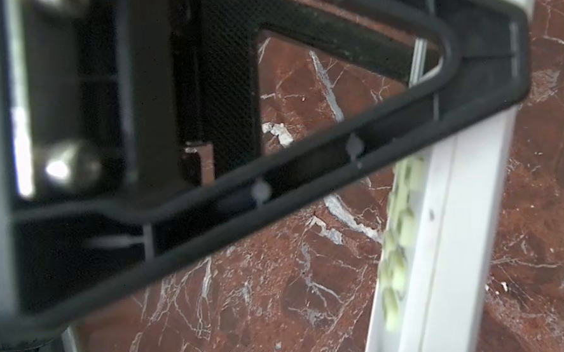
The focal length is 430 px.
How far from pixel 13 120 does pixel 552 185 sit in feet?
0.859

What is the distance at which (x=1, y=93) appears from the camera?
0.059m

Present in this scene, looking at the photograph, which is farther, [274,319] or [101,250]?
[274,319]

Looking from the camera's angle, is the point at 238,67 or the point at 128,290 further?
the point at 238,67

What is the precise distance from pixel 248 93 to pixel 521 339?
194mm

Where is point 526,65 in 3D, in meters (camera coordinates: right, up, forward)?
(0.040, 0.017, 0.063)

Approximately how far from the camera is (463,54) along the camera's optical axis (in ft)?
0.214

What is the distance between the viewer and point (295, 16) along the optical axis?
0.415 ft

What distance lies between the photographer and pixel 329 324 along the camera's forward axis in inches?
11.51

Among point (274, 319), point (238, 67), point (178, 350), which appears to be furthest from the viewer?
point (178, 350)

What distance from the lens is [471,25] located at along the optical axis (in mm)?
65

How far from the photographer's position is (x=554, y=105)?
25.2cm

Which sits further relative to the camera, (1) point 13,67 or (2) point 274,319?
(2) point 274,319

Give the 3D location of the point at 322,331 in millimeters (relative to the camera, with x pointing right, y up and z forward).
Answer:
(29, -96, 294)

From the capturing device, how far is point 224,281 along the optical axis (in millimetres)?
364

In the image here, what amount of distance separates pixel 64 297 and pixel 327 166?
0.121ft

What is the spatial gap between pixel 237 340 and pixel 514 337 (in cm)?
19.3

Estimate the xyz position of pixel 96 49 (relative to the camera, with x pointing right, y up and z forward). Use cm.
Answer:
(-2.5, 1.7, 6.8)

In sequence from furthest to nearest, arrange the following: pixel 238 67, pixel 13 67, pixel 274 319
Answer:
pixel 274 319 > pixel 238 67 > pixel 13 67

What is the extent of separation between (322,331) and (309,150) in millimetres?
251

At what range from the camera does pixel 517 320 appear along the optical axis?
0.221 m

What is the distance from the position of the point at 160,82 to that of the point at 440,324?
5.9 centimetres

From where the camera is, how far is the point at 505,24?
0.207ft
